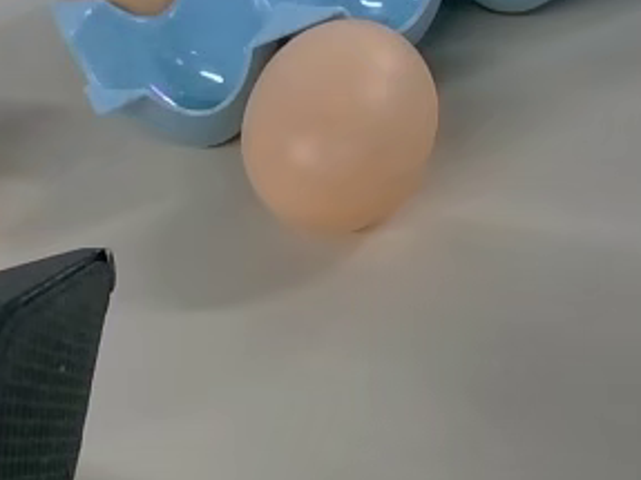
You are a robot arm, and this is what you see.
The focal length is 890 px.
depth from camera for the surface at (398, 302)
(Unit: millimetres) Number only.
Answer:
180
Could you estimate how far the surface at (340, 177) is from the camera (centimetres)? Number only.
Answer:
17
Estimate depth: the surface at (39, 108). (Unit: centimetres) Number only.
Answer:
26
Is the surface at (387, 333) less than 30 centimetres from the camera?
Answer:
Yes.
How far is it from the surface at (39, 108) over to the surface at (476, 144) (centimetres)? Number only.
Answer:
13
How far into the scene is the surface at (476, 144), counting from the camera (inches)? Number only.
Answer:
8
